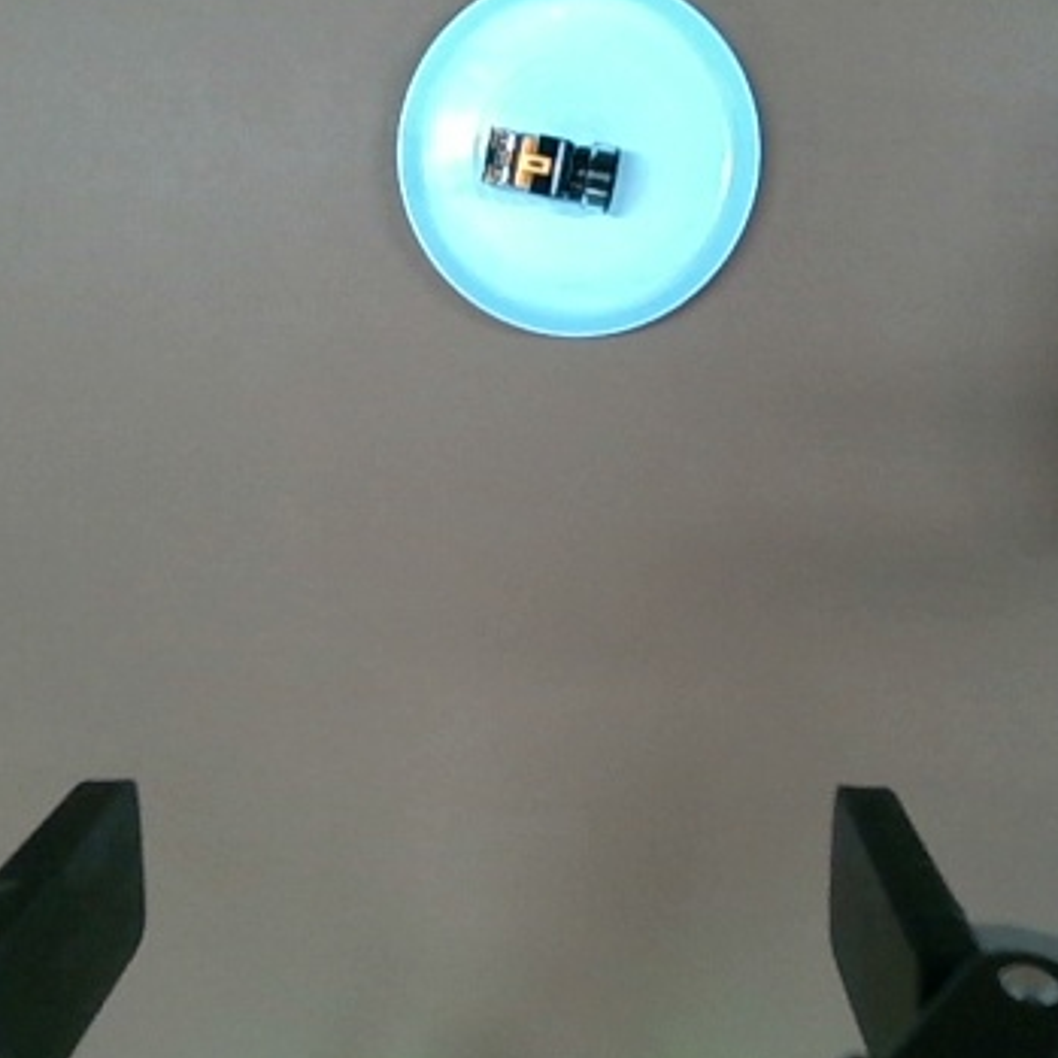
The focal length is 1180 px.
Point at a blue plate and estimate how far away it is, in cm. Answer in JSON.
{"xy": [595, 59], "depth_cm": 60.5}
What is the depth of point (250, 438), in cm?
64.8
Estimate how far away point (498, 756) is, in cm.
66.9
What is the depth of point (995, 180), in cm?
61.2
